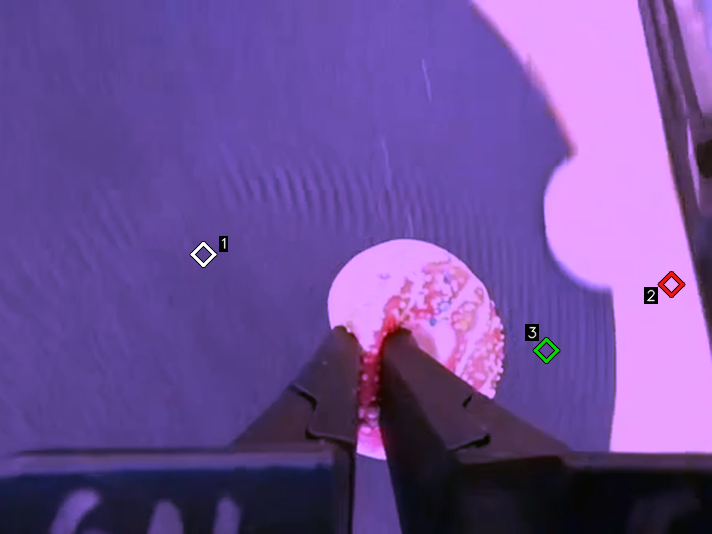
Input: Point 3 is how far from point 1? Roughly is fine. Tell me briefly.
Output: I'd say 138 mm.
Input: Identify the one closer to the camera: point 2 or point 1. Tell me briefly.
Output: Should be point 1.
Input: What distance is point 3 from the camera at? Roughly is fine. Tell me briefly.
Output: The camera is 197 mm from point 3.
